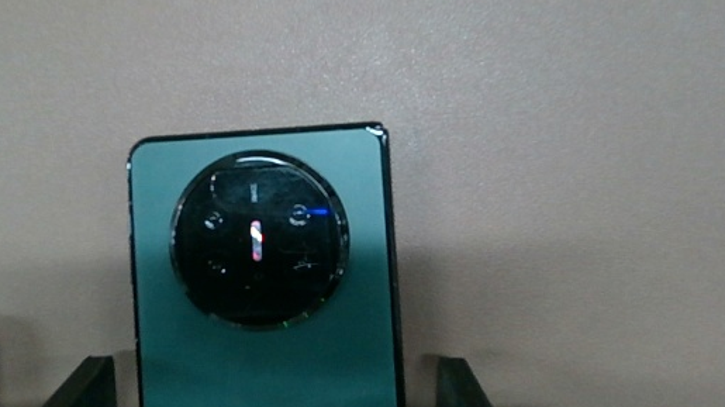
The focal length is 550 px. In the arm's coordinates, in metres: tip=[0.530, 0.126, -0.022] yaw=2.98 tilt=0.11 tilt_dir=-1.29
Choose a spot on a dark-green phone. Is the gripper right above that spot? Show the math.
Dark-green phone: at (266, 385)
Spot straight below the gripper: (277, 370)
Error right in the picture ≈ 0.001 m
Error up in the picture ≈ 0.006 m (measured parallel to the ground, though from here the point appears below the landing spot)
Picture right, in the arm's axes = (cos(yaw), sin(yaw)) = (cos(2.98), sin(2.98)) = (-0.987, 0.161)
Picture up, in the arm's axes = (-sin(yaw), cos(yaw)) = (-0.161, -0.987)
Move = error right · picture right + error up · picture up = 0.001 · (-0.987, 0.161) + 0.006 · (-0.161, -0.987) = (-0.002, -0.006) m
Target = tip + move = (0.530, 0.126) + (-0.002, -0.006) = (0.528, 0.120) m
Distance to move = √((-0.002)² + (-0.006)²) = 0.006 m
Lined up (within 0.02 m)? 0.006 < 0.02, so yes
